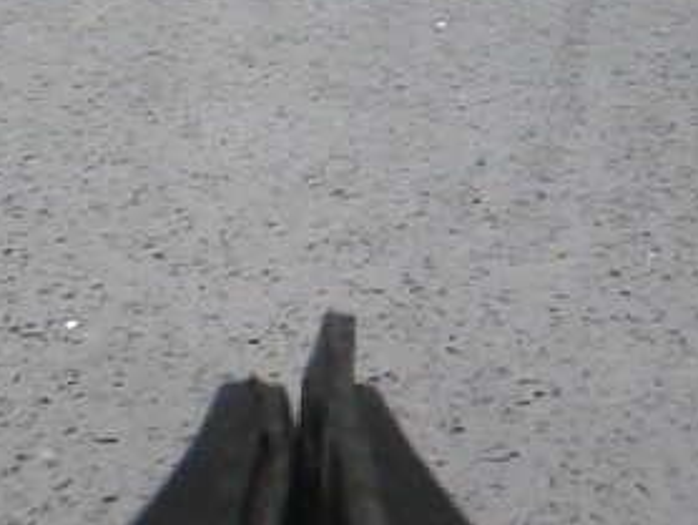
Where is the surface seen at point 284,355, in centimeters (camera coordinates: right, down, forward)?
(-1.3, 1.8, 24.1)

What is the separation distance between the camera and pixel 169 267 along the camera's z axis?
26.6cm

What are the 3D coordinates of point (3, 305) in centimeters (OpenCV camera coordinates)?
(-7.0, 0.9, 25.0)

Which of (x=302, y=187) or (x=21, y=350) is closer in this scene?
(x=21, y=350)

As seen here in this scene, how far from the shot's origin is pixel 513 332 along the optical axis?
0.829 ft

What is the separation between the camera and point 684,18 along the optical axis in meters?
0.413

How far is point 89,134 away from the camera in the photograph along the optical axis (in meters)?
0.317

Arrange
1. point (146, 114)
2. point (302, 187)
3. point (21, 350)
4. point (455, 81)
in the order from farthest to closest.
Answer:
point (455, 81)
point (146, 114)
point (302, 187)
point (21, 350)

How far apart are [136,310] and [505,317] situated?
3.00 inches

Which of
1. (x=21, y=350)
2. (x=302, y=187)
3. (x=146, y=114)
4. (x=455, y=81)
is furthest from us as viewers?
(x=455, y=81)

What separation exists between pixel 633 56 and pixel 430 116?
83mm

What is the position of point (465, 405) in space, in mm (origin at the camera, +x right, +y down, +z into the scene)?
(22, 27, 232)

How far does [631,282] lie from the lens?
0.891 feet

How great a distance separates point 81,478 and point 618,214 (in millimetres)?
148

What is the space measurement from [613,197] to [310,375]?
0.194m

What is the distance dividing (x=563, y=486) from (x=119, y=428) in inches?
3.08

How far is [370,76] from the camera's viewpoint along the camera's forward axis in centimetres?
35.8

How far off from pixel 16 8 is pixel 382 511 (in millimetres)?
332

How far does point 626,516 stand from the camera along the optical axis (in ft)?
0.690

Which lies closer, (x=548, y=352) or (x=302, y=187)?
(x=548, y=352)

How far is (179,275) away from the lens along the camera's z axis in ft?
0.866

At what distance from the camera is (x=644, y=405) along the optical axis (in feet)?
0.772
